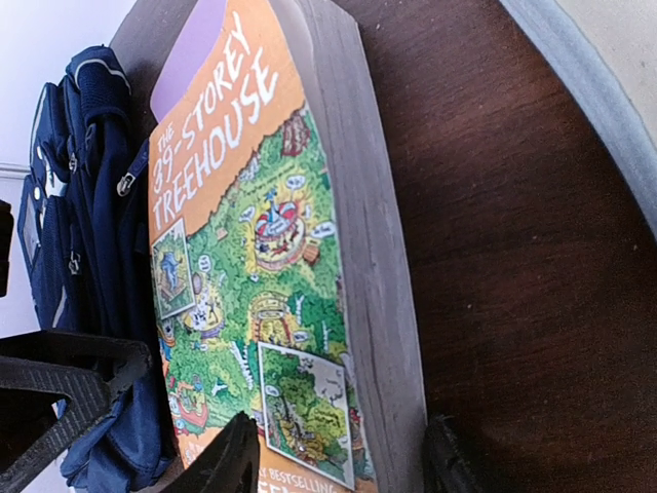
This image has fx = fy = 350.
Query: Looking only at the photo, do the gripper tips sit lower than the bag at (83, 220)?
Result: yes
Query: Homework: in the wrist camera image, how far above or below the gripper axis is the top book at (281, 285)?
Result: up by 0.04 meters
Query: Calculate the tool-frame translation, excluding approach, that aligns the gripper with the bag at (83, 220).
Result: left by 0.17 meters / up by 0.02 meters
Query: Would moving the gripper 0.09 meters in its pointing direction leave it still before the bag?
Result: yes
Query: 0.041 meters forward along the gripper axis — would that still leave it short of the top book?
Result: no
